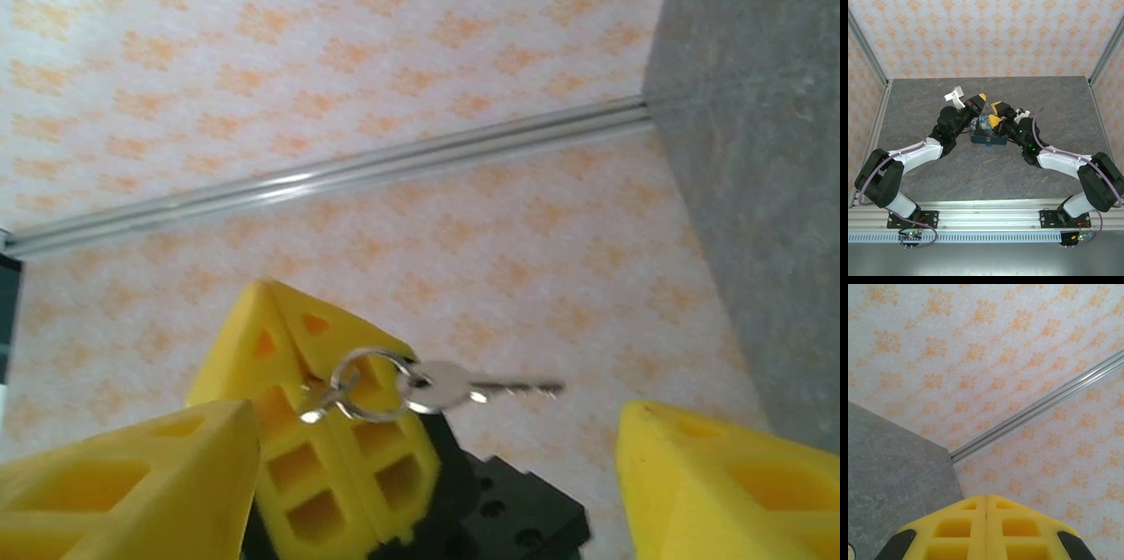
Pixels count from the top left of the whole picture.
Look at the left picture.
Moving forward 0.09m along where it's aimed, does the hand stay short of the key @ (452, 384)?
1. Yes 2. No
2.
